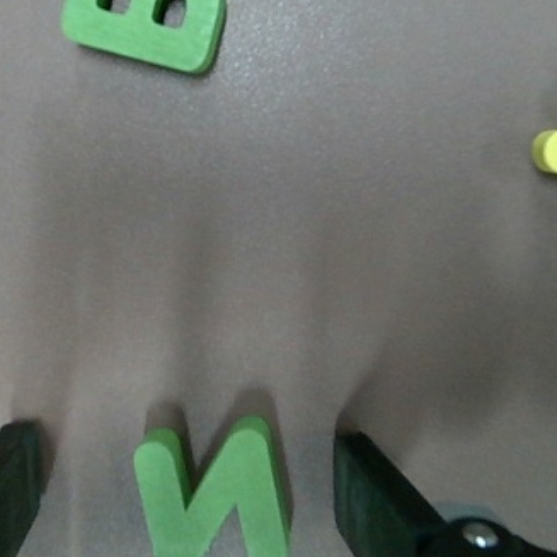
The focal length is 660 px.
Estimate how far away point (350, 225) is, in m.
0.138
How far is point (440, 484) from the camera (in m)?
0.141
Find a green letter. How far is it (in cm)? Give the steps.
Location: (186, 522)
Endpoints: (143, 508), (281, 490)
Span in the image = √((281 - 143)² + (508 - 490)²) = 139 px
True span ≈ 3.0 cm
Distance from the camera = focal length · true span / span in the image = 660 · 3.0 / 139 = 14.2 cm
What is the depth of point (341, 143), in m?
0.137
